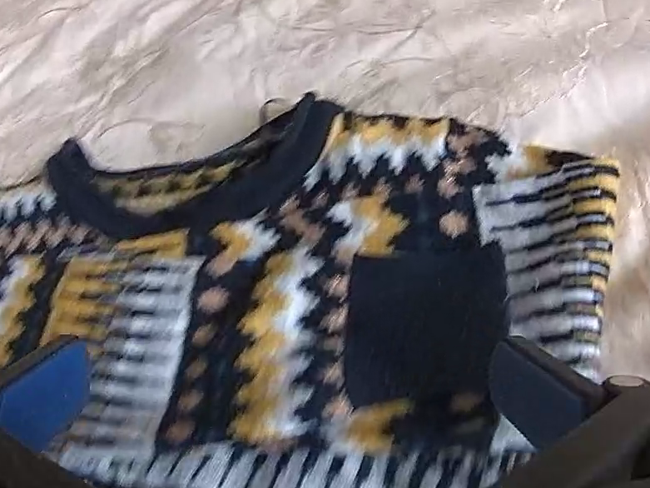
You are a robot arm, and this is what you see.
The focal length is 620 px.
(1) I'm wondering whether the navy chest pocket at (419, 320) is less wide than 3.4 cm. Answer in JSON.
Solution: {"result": false}
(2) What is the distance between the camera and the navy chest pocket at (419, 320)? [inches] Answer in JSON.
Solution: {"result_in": 9.5}
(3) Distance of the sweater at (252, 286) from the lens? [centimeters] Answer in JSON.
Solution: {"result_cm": 27.9}
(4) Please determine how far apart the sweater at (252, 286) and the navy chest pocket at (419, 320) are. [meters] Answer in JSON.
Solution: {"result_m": 0.078}
